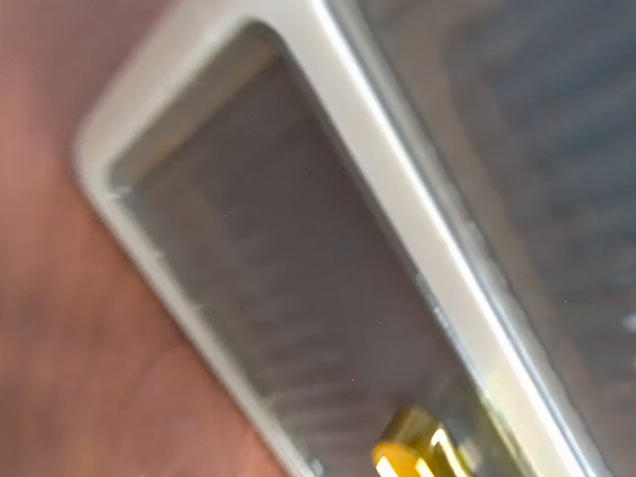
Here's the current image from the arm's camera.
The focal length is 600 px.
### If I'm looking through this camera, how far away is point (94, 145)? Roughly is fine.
About 14 cm.

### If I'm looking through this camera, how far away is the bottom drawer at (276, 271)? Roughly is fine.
About 12 cm.

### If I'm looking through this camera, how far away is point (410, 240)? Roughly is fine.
About 10 cm.

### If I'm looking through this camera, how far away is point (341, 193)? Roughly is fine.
About 10 cm.

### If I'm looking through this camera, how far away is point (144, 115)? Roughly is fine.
About 12 cm.

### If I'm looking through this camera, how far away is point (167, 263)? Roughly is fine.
About 14 cm.

